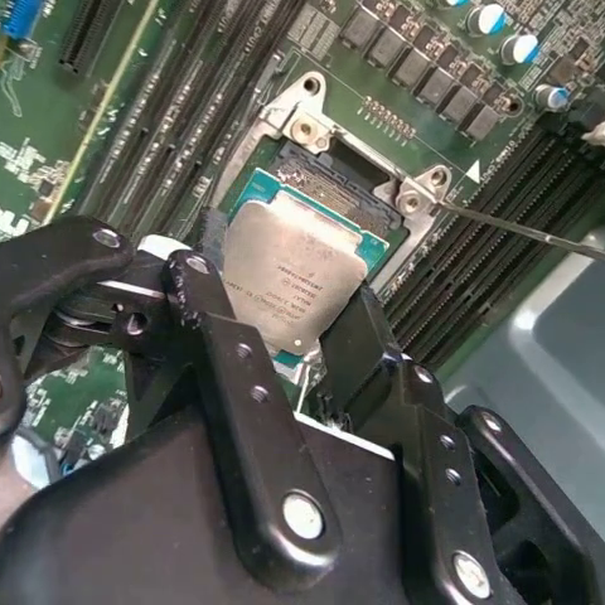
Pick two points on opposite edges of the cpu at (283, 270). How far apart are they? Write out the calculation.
Physical span ≈ 4.1 cm
Endpoints: (227, 236), (343, 307)
Span in pixels = sqrt((343 - 227)^2 + (307 - 236)^2) = 136 px
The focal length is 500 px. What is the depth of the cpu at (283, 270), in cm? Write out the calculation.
Distance from the camera = focal length * physical span / span in pixels = 500 * 4.1 / 136 = 15.1 cm
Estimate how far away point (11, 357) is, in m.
0.067
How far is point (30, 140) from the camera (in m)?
0.173
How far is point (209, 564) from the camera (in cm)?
5.7
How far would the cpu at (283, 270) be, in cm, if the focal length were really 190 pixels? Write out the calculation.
Distance from the camera = focal length * physical span / span in pixels = 190 * 4.1 / 136 = 5.7 cm
